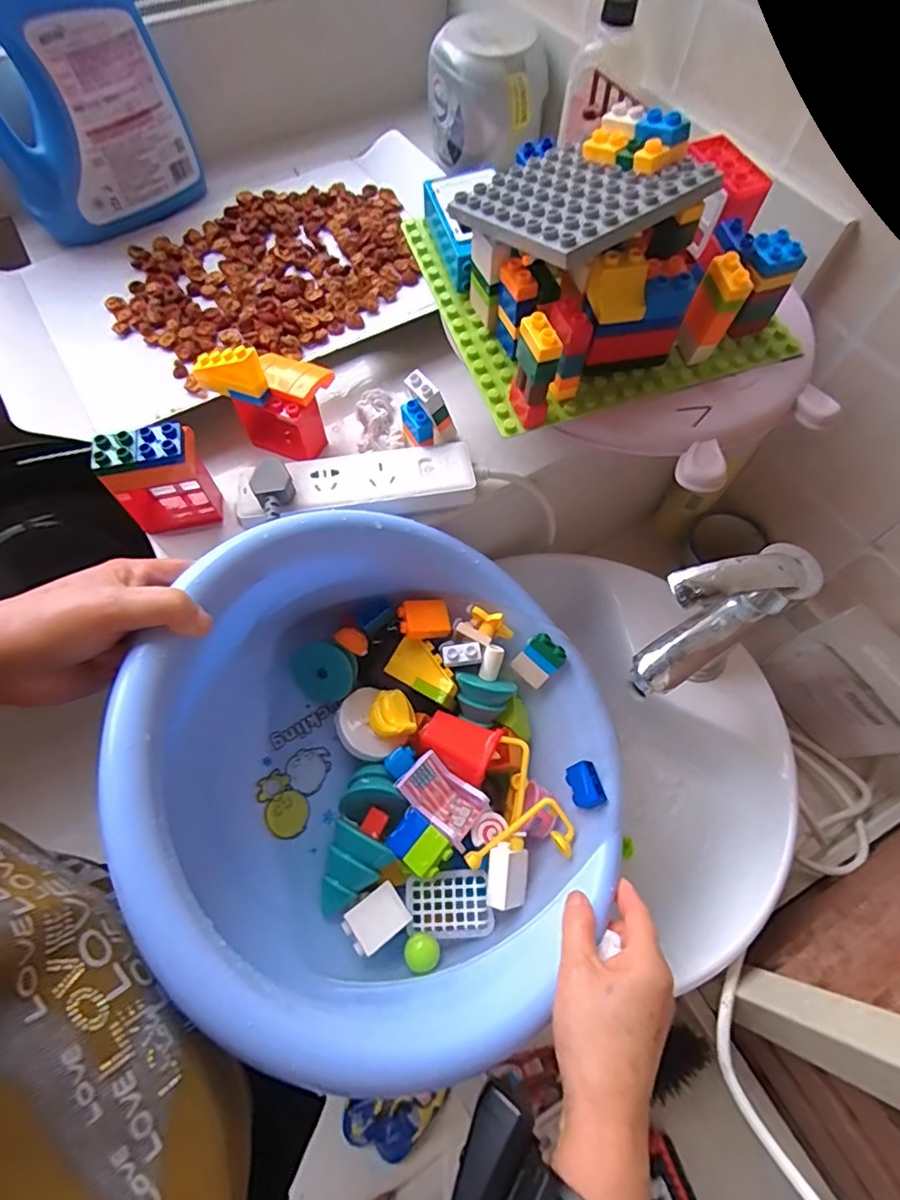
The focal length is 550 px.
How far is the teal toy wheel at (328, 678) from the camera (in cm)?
47.5
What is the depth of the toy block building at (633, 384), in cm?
42.0
